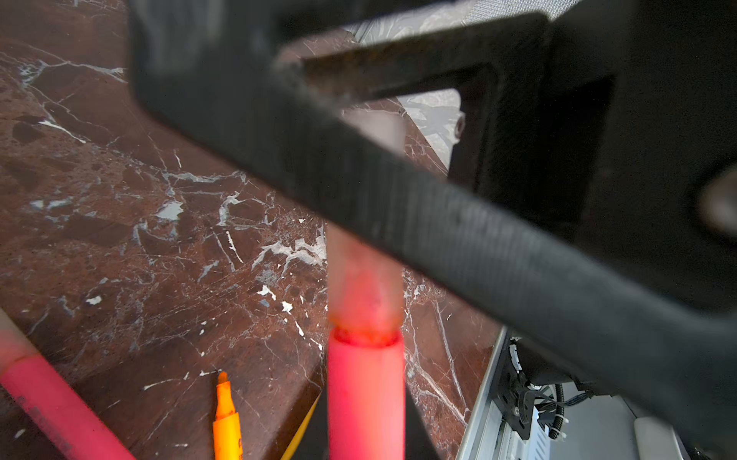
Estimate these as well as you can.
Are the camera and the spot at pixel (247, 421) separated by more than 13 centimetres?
nope

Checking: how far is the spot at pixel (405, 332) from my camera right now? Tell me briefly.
It's 30.9 centimetres away.

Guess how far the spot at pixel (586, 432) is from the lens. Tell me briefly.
43.8 centimetres from the camera.

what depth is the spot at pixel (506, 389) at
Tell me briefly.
The camera is 35.5 centimetres from the spot at pixel (506, 389).

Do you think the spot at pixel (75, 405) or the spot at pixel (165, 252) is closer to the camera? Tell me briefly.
The spot at pixel (75, 405) sits closer.

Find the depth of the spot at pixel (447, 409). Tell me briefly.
Depth: 29.2 centimetres.

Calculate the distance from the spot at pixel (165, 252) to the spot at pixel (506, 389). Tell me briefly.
Roughly 42.5 centimetres.

